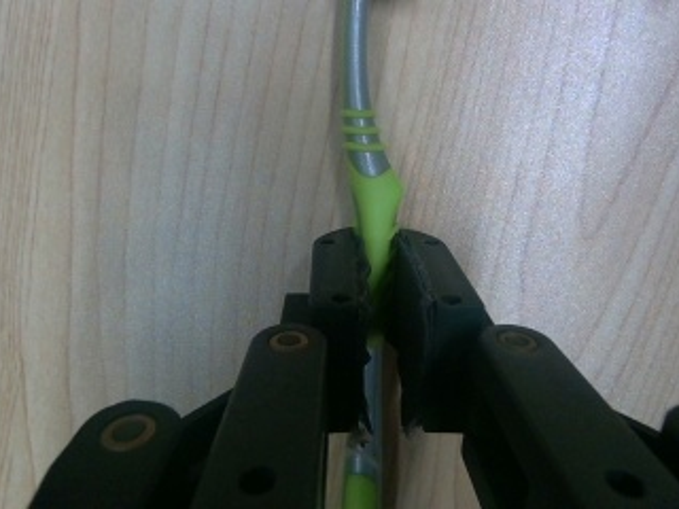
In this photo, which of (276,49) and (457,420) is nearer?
(457,420)

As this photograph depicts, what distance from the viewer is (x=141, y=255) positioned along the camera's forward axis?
115 millimetres

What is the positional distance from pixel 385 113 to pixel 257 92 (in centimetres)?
3.0

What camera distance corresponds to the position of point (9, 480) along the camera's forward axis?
129 mm

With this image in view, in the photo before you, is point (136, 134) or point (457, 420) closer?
point (457, 420)

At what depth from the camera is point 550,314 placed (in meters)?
0.106

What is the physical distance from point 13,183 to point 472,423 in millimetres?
122

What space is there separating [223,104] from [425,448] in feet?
0.314

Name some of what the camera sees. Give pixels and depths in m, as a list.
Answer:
- toothbrush handle (363,160): 0.085 m

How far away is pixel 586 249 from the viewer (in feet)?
0.340

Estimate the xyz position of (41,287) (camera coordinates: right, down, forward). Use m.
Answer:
(-0.079, 0.009, 0.120)

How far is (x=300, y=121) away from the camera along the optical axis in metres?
0.107

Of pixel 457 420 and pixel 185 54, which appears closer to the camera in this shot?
pixel 457 420

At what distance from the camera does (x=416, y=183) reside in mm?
106

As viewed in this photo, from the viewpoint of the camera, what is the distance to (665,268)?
0.336 feet

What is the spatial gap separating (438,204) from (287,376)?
2.29 inches

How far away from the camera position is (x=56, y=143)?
0.114m

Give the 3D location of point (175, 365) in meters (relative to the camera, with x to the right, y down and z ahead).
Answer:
(-0.043, 0.029, 0.119)
